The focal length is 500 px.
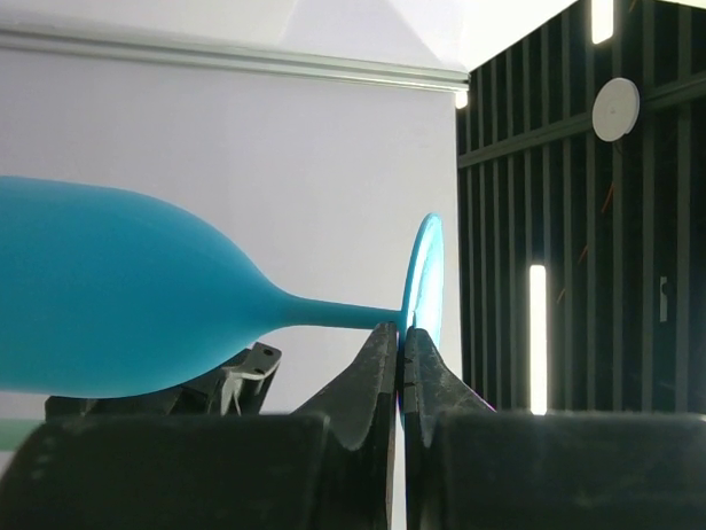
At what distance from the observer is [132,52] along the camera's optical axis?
0.770m

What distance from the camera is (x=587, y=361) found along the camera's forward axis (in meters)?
2.146

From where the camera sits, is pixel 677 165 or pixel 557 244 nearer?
pixel 677 165

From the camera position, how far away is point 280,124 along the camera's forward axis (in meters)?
0.854

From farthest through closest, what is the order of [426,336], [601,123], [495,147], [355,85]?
[495,147], [601,123], [355,85], [426,336]

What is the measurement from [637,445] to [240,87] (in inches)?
34.64

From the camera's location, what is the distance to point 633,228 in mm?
1922

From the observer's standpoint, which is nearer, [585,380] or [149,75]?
[149,75]

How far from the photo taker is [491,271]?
111.72 inches

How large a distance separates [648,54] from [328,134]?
1.562 m

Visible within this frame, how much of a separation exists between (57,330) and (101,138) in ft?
2.423

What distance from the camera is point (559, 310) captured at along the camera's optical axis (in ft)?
7.553

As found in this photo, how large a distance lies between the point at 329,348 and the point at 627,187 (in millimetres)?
1598

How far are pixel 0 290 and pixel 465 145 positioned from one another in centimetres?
307.3

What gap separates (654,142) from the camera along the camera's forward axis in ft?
5.720

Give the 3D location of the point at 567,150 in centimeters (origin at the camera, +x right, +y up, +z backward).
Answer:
(97.6, 51.8, -215.5)

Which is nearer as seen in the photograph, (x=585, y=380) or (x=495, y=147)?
(x=585, y=380)

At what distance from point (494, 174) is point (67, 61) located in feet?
7.682

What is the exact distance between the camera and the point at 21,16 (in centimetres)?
69.9

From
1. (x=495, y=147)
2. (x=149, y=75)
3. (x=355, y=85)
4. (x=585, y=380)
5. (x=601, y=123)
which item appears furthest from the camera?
(x=495, y=147)

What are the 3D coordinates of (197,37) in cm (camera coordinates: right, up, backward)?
(-22.8, 33.8, -76.3)

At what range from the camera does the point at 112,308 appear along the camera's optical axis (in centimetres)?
13.4

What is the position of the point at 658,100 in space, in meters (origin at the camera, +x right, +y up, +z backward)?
(1.131, 0.611, -1.718)
